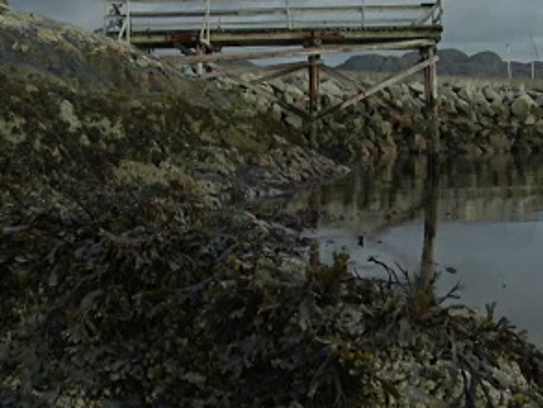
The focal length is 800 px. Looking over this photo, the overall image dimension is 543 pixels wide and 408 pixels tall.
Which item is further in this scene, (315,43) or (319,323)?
(315,43)

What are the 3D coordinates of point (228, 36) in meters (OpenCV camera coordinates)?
(-1.40, -5.49, 26.09)

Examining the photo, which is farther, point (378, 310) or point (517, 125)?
point (517, 125)

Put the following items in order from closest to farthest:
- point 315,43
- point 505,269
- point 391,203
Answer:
point 505,269
point 391,203
point 315,43

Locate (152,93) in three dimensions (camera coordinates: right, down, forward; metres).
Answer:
(-2.71, -2.52, 18.12)

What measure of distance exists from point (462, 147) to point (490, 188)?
12.0m

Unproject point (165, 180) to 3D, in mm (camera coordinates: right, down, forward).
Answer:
(-1825, -402, 13770)

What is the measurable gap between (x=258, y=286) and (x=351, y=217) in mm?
9404

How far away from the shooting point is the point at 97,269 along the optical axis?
453 centimetres

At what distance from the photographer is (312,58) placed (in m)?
26.4

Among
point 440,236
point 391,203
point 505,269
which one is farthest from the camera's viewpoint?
point 391,203

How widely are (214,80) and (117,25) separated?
3.58 meters

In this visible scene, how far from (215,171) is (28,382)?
11524 millimetres

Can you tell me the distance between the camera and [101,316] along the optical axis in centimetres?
433

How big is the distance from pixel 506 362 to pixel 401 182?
614 inches

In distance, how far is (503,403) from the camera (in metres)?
4.09

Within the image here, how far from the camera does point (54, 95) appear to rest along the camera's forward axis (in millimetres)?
14561

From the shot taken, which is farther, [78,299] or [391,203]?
[391,203]

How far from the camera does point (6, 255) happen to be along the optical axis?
15.8 feet

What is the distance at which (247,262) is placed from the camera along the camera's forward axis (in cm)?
490

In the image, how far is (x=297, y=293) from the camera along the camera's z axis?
14.2 ft

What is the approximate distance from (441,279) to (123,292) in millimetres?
5687

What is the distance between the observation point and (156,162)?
14.5m
